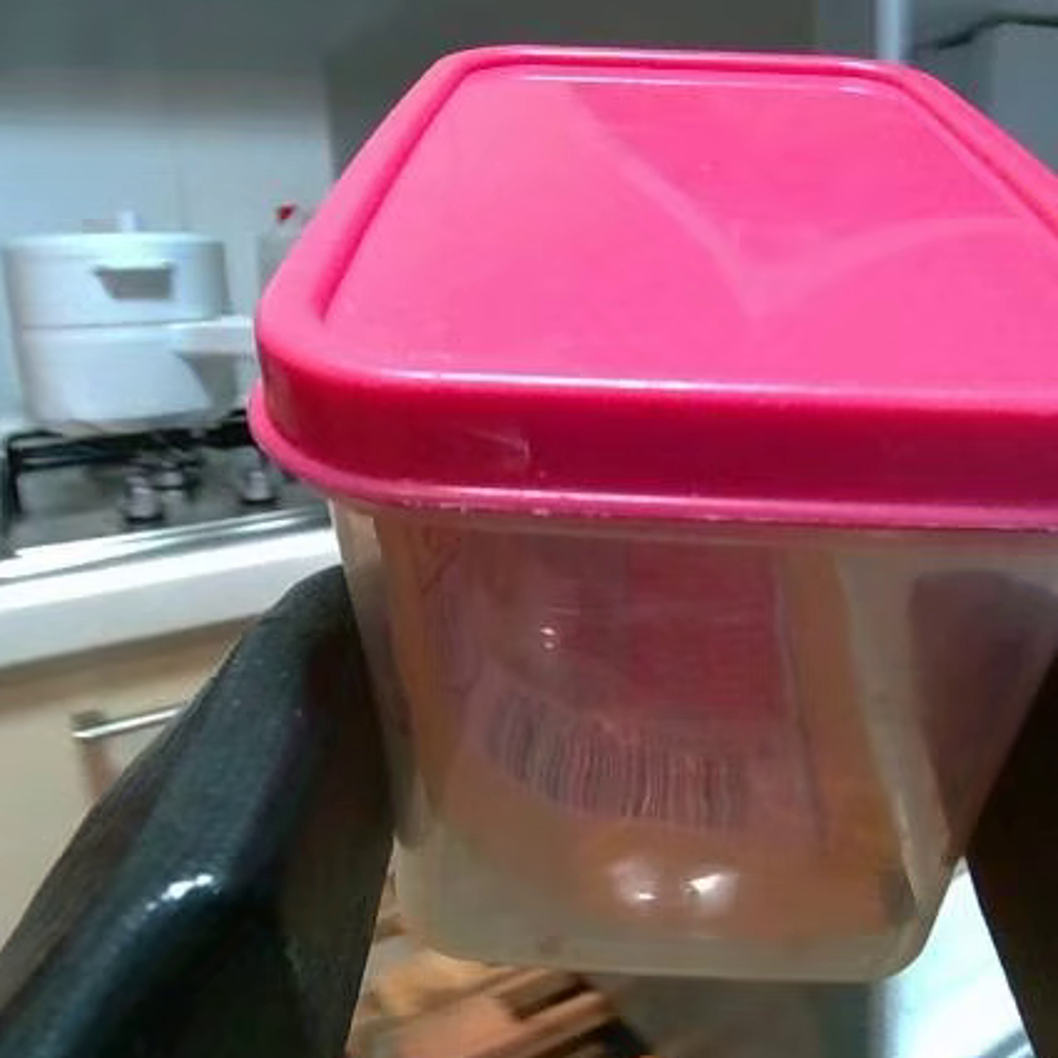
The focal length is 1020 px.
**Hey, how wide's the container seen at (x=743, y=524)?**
roughly 6.6 centimetres

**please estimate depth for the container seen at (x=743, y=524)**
roughly 5.8 centimetres

